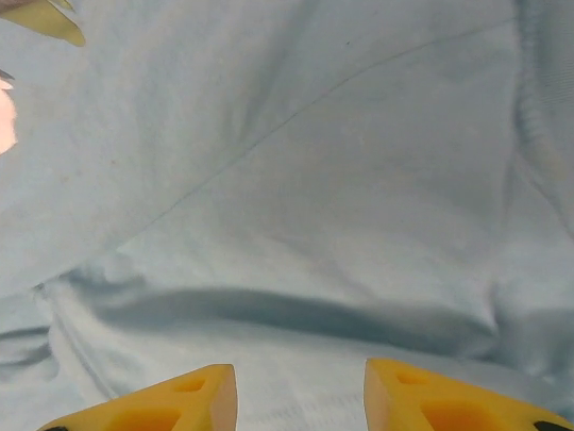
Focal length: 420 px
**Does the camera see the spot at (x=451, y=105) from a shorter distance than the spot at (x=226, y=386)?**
no

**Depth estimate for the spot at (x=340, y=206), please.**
16.5cm

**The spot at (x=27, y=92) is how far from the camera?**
17.9cm

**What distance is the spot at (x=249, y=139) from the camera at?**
16.7cm

